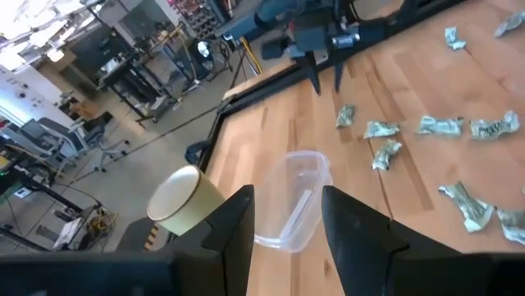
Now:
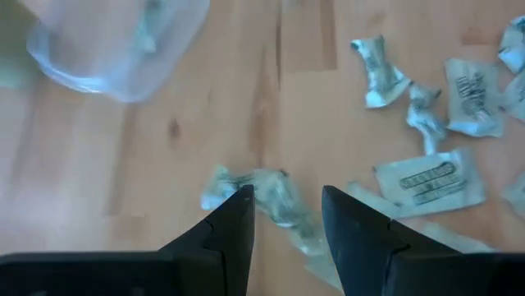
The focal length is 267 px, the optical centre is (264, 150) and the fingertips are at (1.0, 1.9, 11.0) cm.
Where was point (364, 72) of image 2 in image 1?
[456, 207]
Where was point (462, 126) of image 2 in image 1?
out of view
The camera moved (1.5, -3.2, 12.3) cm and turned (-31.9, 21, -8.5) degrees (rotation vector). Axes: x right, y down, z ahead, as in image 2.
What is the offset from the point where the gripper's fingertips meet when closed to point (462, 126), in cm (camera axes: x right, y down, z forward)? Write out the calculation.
In image 1: out of view, so can't triangulate
Depth ≈ 16.6 cm
Right of the camera ≈ 12.5 cm
Down from the camera ≈ -1.5 cm
Offset = (right, down, depth) − fingertips = (12.5, -1.5, 16.6) − (1.0, 1.9, 11.0) = (11.5, -3.4, 5.6) cm
Between the fingers? no
